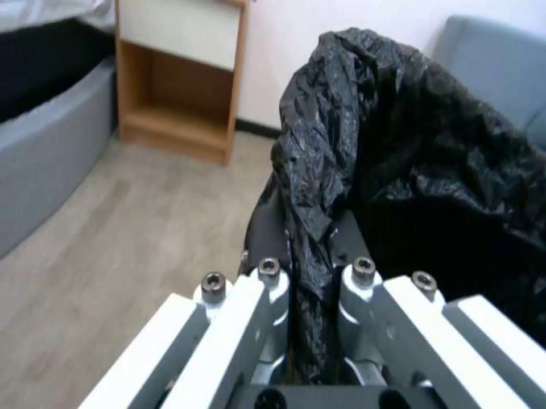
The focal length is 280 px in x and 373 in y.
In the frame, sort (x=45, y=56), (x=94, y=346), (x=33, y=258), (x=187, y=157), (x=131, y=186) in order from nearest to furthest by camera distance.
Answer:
(x=94, y=346) < (x=33, y=258) < (x=45, y=56) < (x=131, y=186) < (x=187, y=157)

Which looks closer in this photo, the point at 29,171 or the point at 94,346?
the point at 94,346

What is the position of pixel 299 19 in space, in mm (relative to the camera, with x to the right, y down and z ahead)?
(108, -590, 1181)

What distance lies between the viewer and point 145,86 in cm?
115.0

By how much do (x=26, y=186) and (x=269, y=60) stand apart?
94.5 centimetres

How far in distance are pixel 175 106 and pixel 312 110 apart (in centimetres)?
120.2

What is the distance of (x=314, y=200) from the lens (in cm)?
10.6

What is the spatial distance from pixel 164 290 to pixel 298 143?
1.915 ft

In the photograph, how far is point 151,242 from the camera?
70.5 cm

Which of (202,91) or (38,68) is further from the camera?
(202,91)

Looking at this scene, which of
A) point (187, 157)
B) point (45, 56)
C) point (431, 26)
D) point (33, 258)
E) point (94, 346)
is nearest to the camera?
point (94, 346)

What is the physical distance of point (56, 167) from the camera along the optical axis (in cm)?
67.1

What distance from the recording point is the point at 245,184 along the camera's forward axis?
1025 mm

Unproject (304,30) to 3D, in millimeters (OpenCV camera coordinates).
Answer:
(132, -560, 1199)

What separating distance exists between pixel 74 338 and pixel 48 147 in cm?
35.6

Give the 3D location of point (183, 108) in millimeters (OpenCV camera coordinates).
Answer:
(-394, -311, 1205)

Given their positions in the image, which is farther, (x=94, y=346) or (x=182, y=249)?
(x=182, y=249)

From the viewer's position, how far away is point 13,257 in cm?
57.8

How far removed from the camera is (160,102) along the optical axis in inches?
46.87

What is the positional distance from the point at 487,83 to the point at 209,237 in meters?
1.20

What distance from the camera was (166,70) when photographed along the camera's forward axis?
1222 mm

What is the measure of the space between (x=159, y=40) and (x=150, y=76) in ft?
1.10

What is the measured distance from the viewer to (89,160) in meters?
0.83
